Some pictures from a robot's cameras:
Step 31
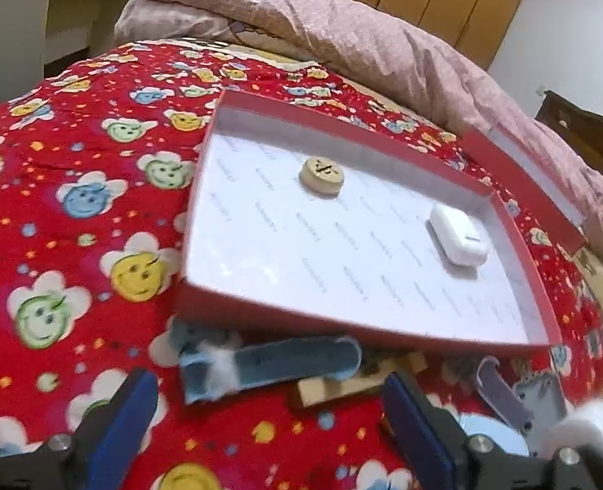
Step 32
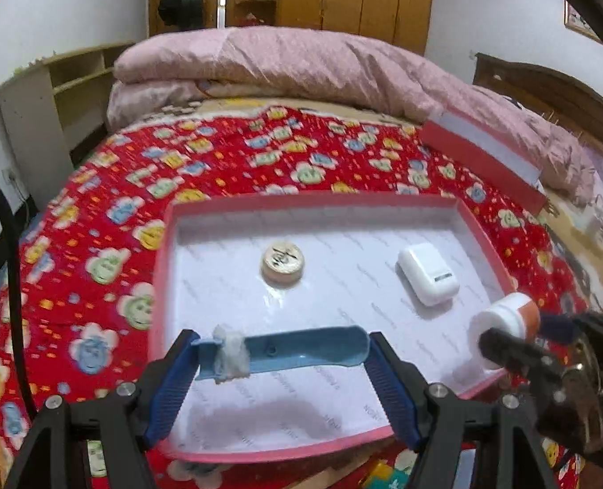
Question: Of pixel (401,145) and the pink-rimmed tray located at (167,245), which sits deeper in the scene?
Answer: pixel (401,145)

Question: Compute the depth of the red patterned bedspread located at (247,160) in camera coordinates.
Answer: 320 mm

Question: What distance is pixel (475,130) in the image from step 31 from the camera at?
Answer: 507 mm

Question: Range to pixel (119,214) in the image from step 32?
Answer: 223 mm

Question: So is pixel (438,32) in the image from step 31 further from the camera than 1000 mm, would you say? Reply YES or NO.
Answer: YES

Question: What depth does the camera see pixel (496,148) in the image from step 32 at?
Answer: 462 mm

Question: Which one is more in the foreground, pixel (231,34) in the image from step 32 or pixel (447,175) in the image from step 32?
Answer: pixel (447,175) in the image from step 32

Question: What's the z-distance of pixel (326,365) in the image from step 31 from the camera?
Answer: 140 mm

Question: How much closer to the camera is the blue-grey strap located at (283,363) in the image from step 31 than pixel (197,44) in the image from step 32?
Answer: 415 mm

